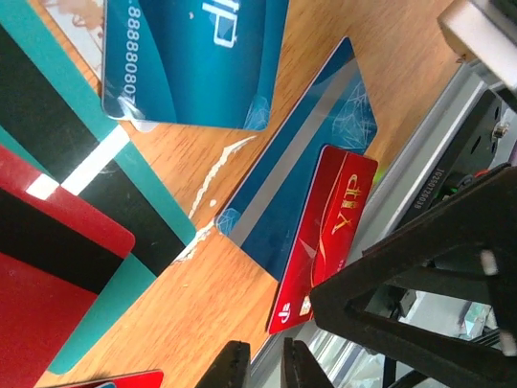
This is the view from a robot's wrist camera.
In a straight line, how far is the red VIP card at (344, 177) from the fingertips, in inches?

3.8

